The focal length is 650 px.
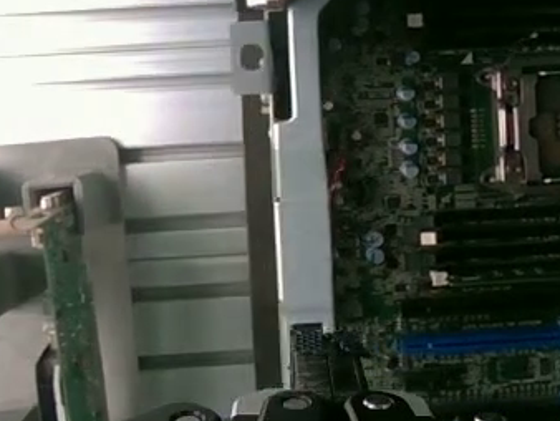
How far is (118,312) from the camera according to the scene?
0.38 meters

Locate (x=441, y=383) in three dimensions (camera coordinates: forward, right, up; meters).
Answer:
(0.369, 0.090, -0.096)

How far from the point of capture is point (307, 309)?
21.0 cm

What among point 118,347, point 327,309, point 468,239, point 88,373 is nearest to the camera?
point 327,309

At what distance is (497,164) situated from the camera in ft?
1.16

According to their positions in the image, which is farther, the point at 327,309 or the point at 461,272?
the point at 461,272

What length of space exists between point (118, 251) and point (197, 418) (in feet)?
0.93

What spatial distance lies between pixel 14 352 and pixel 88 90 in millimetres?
155

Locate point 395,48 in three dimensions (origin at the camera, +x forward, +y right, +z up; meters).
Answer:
(0.346, 0.063, 0.088)

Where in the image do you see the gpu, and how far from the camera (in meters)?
(73, 327), 0.318 meters

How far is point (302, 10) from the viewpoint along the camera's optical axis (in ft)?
0.70

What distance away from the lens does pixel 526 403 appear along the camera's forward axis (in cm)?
37.1

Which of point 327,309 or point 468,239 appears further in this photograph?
point 468,239

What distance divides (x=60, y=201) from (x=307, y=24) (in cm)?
16.4

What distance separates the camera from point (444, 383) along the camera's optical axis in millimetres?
369

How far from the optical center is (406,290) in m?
0.36

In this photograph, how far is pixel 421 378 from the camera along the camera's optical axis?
1.209 ft

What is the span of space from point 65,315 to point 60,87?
5.33 inches
